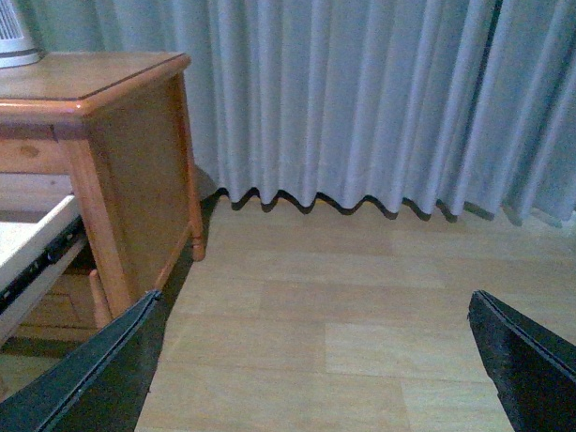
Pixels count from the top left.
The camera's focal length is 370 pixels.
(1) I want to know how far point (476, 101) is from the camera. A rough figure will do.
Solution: About 98 cm.
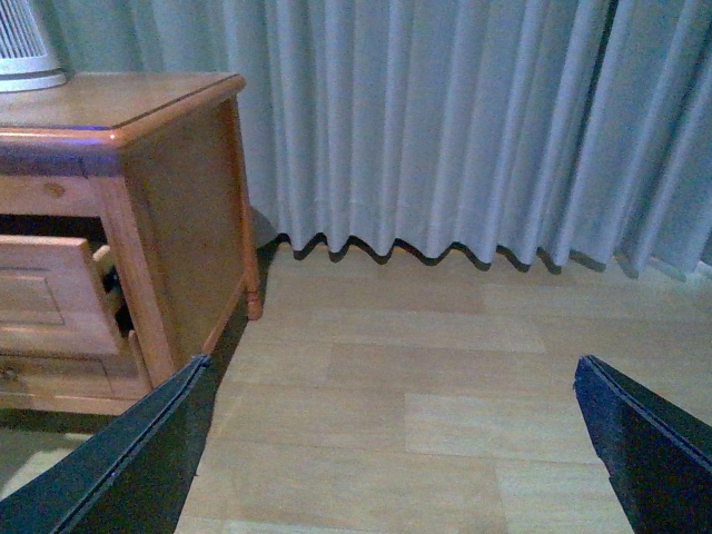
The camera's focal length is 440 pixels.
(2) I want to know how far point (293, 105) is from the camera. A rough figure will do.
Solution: About 97 cm.
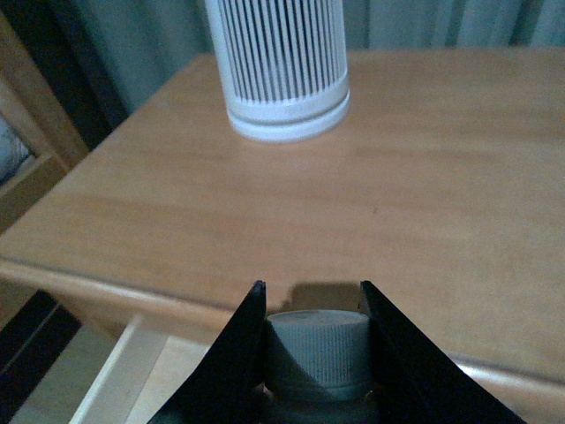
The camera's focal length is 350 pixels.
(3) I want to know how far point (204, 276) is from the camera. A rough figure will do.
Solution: About 23 cm.
